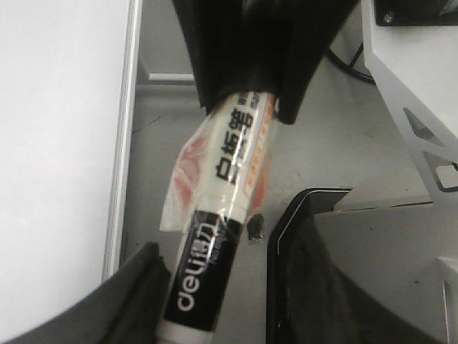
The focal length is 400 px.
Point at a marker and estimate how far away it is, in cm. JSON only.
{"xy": [240, 123], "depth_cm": 11.5}
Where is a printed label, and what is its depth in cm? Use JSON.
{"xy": [209, 249], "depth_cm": 10.5}
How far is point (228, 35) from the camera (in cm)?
11.0
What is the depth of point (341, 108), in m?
1.17
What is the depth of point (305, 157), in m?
1.13
